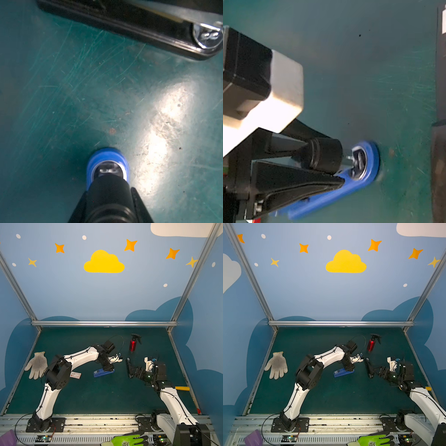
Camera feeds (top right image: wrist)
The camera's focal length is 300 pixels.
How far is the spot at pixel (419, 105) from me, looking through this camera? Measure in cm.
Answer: around 22.7cm
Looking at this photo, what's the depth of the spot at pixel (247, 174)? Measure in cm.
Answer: around 21.1cm
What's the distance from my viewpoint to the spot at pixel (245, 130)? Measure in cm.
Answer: around 17.1cm
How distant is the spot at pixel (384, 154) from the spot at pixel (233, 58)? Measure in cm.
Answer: around 14.6cm
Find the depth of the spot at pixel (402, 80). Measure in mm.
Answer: around 249mm
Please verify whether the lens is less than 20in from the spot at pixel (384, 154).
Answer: yes
